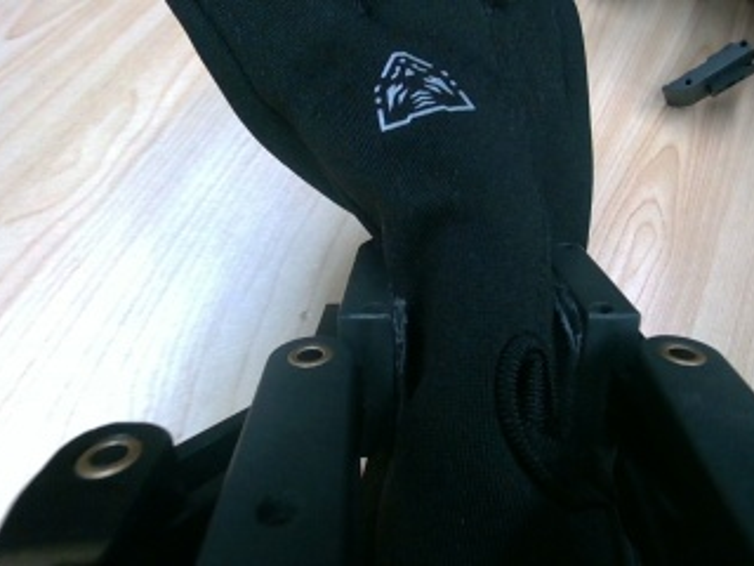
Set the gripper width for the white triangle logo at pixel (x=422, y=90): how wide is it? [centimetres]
1.5 cm

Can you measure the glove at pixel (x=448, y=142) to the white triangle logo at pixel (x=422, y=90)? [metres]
0.012 m

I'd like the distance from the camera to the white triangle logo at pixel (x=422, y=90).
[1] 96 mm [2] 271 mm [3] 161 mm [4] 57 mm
1

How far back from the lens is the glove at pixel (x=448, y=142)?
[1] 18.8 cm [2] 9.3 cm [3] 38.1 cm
2

